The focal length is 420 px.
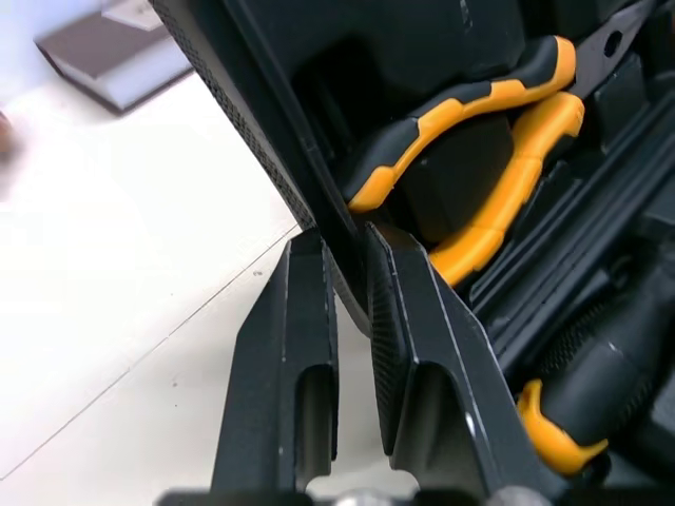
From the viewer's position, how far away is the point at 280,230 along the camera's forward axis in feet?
0.799

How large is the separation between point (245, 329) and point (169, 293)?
7.18 inches

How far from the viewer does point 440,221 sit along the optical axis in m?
0.111

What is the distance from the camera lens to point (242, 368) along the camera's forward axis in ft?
0.198

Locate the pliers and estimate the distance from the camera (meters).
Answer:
(505, 203), 0.117 meters

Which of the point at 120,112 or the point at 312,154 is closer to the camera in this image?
the point at 312,154

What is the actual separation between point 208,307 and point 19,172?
300 mm

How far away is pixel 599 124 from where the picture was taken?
144 mm

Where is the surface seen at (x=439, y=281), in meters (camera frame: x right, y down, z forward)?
(0.017, 0.005, 0.070)

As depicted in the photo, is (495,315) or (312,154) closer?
(312,154)

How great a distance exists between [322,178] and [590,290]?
96 mm

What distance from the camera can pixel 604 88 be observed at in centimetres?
14.0

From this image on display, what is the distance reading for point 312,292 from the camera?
0.225ft

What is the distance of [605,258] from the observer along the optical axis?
0.130 metres

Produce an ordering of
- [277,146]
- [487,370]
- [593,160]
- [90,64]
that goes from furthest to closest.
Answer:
1. [90,64]
2. [593,160]
3. [277,146]
4. [487,370]

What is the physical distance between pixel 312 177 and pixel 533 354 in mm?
84

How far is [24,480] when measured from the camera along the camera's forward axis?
17.0 cm

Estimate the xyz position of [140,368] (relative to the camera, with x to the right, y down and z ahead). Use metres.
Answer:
(-0.093, 0.056, 0.197)
